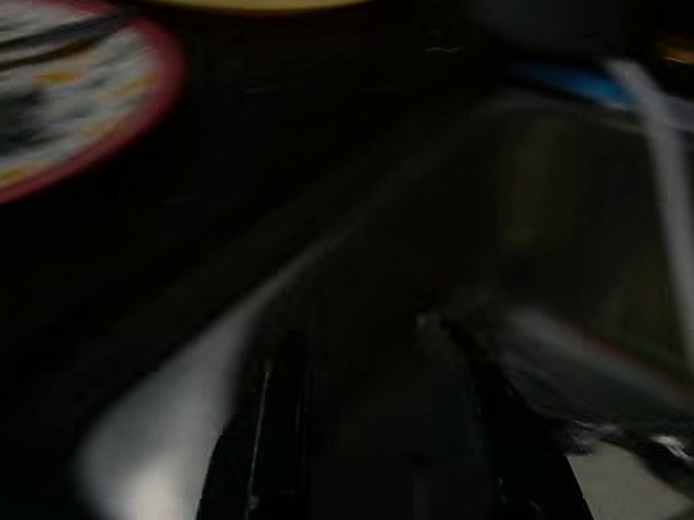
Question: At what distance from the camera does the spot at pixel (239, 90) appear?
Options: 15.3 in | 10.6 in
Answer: 10.6 in

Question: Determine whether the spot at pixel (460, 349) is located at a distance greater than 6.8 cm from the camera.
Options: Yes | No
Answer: Yes

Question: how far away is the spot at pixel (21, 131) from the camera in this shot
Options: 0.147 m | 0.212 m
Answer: 0.212 m

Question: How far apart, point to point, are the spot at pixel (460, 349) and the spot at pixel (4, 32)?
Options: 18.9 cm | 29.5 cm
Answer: 29.5 cm

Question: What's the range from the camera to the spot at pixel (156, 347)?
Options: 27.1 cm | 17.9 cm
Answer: 17.9 cm

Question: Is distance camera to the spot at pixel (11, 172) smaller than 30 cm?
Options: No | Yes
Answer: Yes

